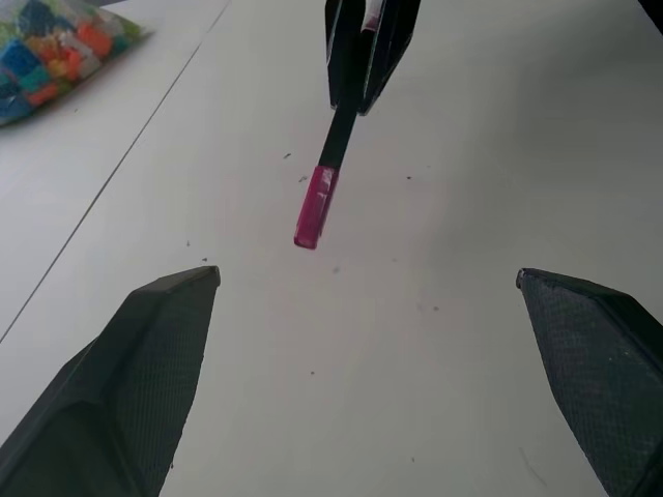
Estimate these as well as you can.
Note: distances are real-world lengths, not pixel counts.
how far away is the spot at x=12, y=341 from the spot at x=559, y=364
The vector from the spot at x=559, y=364 to the spot at x=12, y=341 has a length of 26.1 cm.
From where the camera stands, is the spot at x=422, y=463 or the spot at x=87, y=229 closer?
Of the spot at x=87, y=229 and the spot at x=422, y=463, the one nearer the lens is the spot at x=422, y=463.
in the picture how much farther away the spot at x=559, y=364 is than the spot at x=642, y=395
The offset in depth of the spot at x=559, y=364 relative to the spot at x=642, y=395 is 2.2 cm.
